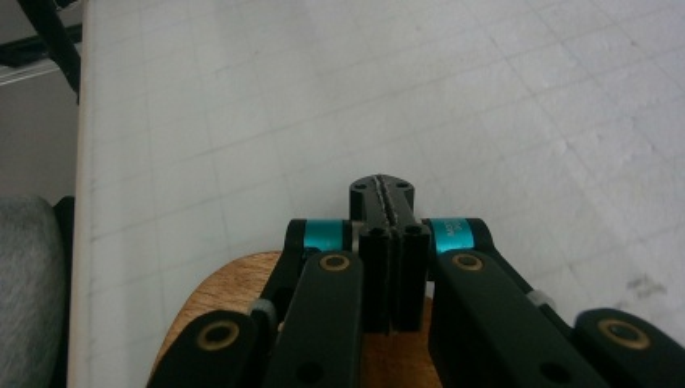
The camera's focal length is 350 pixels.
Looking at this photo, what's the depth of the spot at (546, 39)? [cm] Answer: 14.1 centimeters
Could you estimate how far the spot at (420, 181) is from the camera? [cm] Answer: 11.8 centimeters
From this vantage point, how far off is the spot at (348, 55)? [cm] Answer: 14.7 centimeters
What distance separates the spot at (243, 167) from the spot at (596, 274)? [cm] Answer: 11.7 centimeters
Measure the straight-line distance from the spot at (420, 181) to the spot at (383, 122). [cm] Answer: 2.8 centimeters
